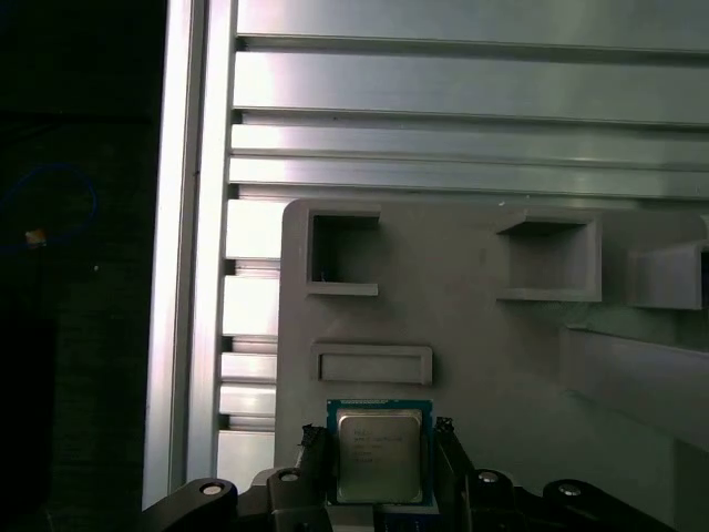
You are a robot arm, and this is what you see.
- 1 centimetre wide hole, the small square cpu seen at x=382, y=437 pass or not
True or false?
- false
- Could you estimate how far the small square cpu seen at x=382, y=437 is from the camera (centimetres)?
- It's roughly 14.5 centimetres from the lens.
